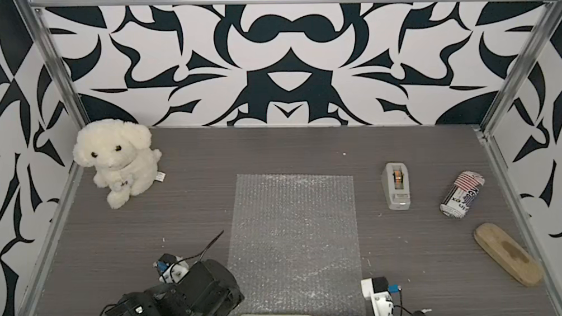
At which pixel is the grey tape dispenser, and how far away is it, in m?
(397, 177), 1.055 m
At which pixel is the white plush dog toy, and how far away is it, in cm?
(127, 164), 99.2 cm
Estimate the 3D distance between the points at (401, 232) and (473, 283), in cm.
18.8
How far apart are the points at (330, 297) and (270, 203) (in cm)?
27.4
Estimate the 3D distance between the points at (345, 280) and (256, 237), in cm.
22.4
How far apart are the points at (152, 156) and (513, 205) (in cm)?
94.0
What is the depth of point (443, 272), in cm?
94.7
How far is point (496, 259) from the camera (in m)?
0.958
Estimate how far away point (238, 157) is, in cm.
126.8
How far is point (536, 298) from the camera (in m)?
0.917
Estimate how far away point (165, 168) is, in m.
1.136
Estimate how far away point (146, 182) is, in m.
1.061
